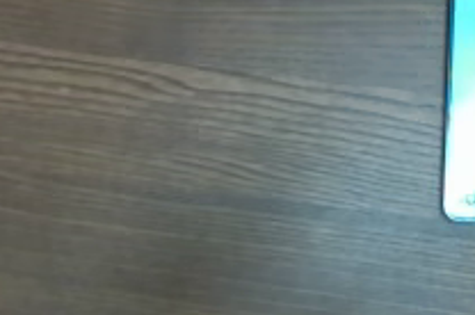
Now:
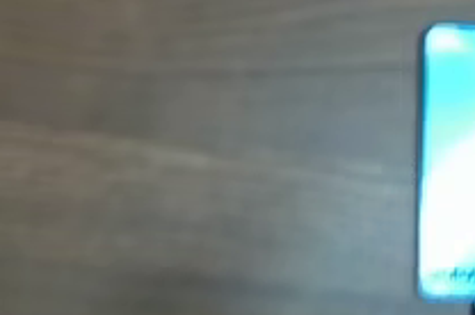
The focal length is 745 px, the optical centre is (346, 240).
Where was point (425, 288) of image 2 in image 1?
[450, 211]
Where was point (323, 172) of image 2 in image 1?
[352, 96]
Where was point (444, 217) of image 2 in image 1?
[469, 142]
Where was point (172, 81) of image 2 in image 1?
[207, 5]
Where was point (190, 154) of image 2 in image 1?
[224, 77]
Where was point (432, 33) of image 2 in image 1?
out of view
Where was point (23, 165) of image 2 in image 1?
[64, 85]
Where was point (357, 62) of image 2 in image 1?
out of view
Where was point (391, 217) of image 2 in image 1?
[418, 142]
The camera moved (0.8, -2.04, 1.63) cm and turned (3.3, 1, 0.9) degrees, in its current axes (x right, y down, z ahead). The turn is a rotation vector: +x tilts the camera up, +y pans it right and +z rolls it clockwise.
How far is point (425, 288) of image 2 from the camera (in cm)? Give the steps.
Same point in image 1: (450, 211)
Lens distortion: small
Corrected for the turn = (450, 211) rotated by (-3.3, -1, -0.9) degrees = (437, 252)
Disparity in y = 252 - 288 = -36 px
Pixels from centre = 252 - 240 = 12 px
Depth = (focal length * move down - pixels from centre * move ahead) / disparity = (745 * (-2.04) - 12 * 1.63) / (-36) = (-1519.8 - 19.56) / (-36) = -1539.36 / (-36) = 42.8 cm
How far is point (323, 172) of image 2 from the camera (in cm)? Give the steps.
Same point in image 1: (352, 96)
Lens distortion: small
Corrected for the turn = (352, 96) rotated by (-3.3, -1, -0.9) degrees = (337, 140)
Disparity in y = 140 - 172 = -32 px
Pixels from centre = 140 - 240 = -100 px
Depth = (focal length * move down - pixels from centre * move ahead) / disparity = (745 * (-2.04) - (-100) * 1.63) / (-32) = (-1519.8 - (-163)) / (-32) = -1356.8 / (-32) = 42.4 cm
